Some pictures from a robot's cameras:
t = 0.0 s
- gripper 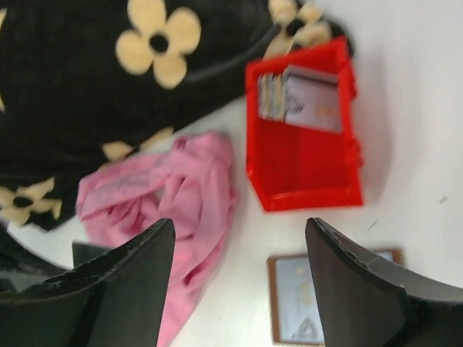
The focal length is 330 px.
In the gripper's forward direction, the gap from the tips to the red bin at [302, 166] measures 21.0 cm.
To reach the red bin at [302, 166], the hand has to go right.
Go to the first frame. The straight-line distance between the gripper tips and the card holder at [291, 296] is 27.9 cm.
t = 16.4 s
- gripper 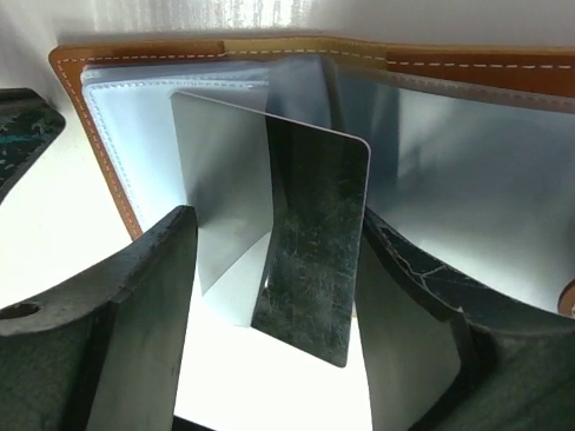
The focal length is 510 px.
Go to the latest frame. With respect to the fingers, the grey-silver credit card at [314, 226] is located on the right.
